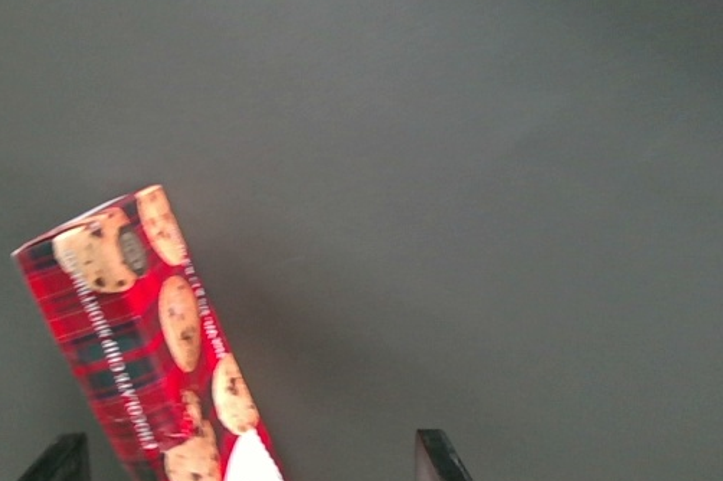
The horizontal offset in the image from the tool tip to the box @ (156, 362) is 0.044 m to the left.
The gripper's remaining advance to be level with the box is 0.075 m.
